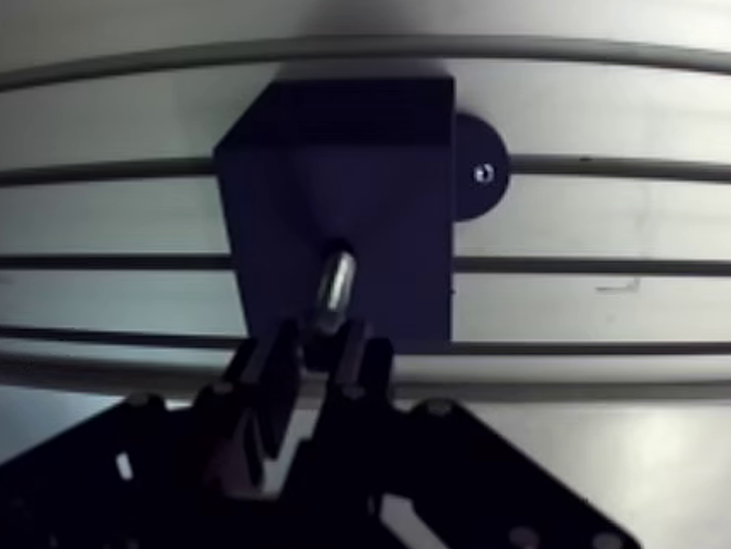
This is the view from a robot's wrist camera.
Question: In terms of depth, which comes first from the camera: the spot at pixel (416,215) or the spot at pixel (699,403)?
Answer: the spot at pixel (416,215)

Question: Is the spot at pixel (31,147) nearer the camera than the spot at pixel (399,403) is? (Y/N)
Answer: Y

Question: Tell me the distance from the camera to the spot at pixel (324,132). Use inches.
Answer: ~8.1 inches

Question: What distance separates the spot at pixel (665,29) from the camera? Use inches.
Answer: ~8.7 inches

